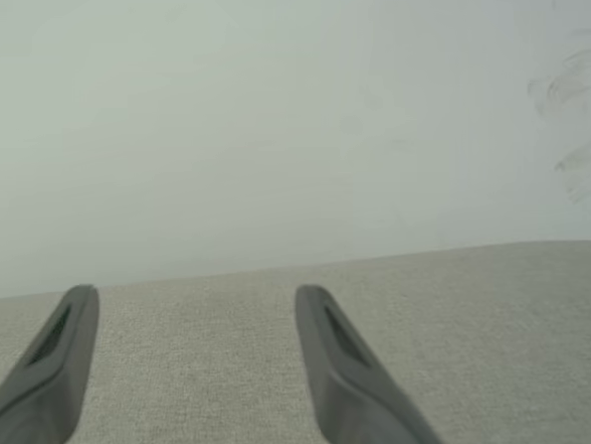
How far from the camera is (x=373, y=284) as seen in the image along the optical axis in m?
0.45

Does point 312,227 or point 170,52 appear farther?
point 312,227

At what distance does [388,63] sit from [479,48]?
100mm

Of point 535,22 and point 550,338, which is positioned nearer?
point 550,338

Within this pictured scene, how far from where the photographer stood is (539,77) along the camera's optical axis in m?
0.64

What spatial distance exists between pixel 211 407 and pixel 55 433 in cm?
23.9

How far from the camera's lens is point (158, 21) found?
0.57 m

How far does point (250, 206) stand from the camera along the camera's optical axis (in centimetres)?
65.7

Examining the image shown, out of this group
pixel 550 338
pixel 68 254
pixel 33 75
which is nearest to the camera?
pixel 550 338

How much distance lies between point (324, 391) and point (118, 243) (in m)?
0.63

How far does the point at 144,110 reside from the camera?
0.60m

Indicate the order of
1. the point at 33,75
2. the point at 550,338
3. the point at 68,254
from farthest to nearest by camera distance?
1. the point at 68,254
2. the point at 33,75
3. the point at 550,338

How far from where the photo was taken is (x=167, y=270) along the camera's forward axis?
676 mm

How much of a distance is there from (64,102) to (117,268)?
0.773ft

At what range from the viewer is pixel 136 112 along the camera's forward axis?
604mm

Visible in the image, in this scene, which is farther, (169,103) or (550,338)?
(169,103)

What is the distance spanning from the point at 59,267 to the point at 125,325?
33.0cm

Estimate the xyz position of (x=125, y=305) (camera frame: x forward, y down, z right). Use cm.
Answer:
(44.0, 7.8, -16.0)

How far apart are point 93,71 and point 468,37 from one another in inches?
17.10

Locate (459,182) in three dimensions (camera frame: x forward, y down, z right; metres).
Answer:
(0.670, -0.046, 0.199)

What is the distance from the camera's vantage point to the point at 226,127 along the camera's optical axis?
0.62 meters

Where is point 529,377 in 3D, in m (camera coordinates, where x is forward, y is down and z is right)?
(0.326, 0.096, 0.142)

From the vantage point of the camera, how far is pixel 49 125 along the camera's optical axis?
23.57 inches
